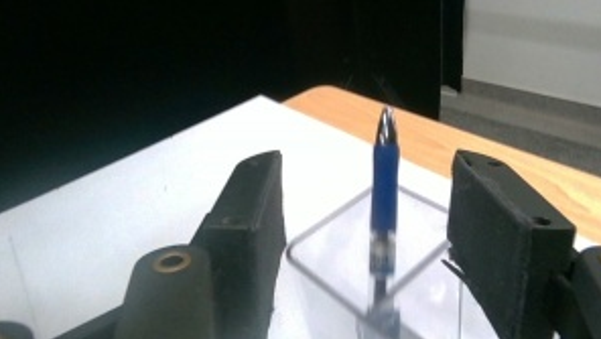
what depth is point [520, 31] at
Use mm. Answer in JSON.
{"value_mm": 1532}
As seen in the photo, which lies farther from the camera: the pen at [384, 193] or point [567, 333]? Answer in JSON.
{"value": "pen at [384, 193]"}
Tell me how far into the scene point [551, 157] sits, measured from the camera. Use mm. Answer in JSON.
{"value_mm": 1403}
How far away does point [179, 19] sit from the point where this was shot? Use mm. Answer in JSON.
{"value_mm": 1132}
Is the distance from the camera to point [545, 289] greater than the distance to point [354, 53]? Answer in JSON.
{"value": false}
